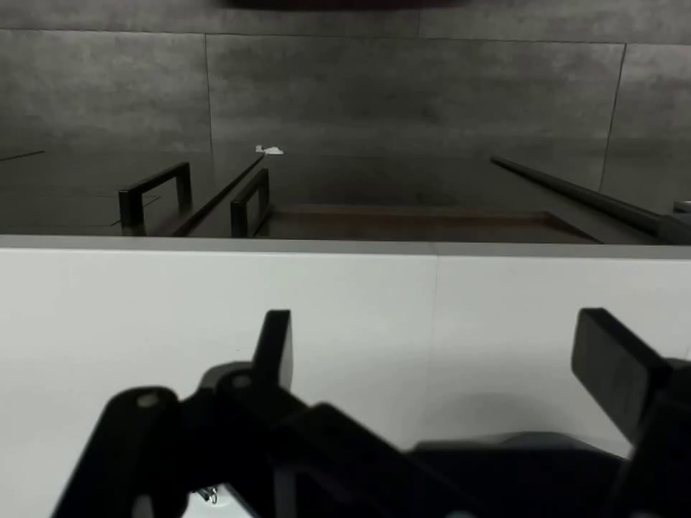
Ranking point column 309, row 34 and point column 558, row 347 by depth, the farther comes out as point column 309, row 34.
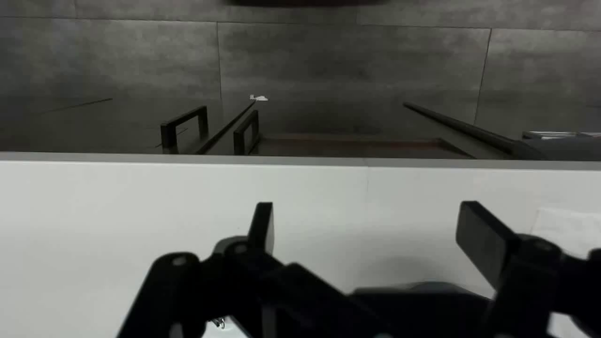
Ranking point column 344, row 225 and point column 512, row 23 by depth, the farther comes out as point column 512, row 23.
